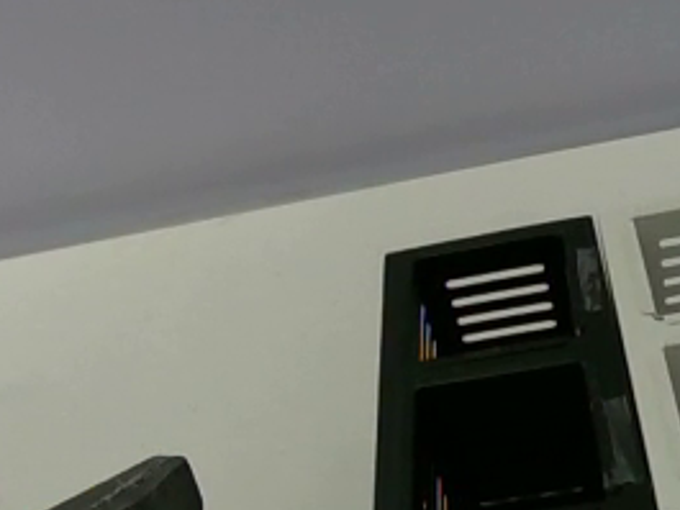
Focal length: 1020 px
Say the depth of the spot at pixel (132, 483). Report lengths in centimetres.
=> 13.4
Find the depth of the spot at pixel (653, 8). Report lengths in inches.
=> 28.8
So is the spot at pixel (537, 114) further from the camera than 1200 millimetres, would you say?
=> no
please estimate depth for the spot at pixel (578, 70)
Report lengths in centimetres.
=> 76.9
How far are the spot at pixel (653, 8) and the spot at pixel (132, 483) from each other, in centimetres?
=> 68.5
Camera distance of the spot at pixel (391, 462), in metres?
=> 0.405
